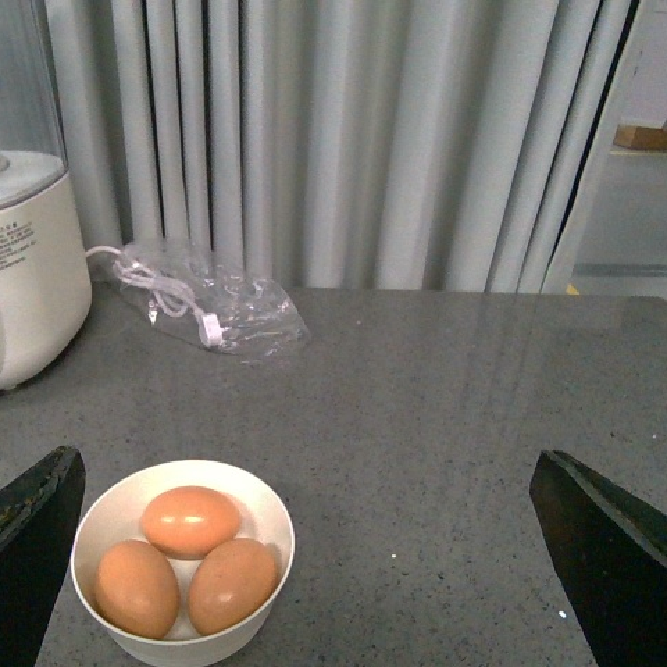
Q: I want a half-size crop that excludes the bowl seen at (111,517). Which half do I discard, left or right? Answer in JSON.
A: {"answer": "left"}
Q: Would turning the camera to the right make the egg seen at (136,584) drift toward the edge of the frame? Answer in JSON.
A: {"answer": "yes"}
